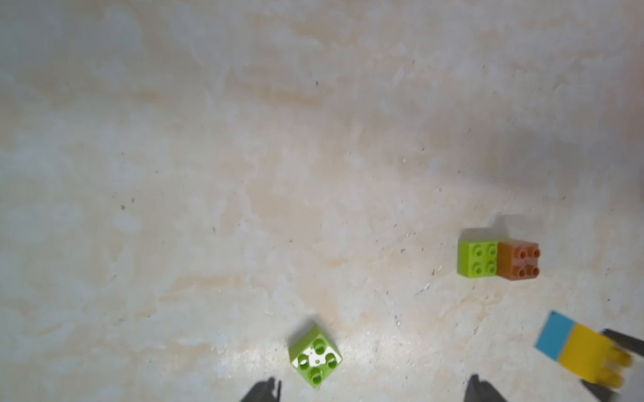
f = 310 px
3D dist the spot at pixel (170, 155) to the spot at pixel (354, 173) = 14 cm
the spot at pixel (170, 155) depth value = 24 cm
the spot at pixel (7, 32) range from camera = 22 cm
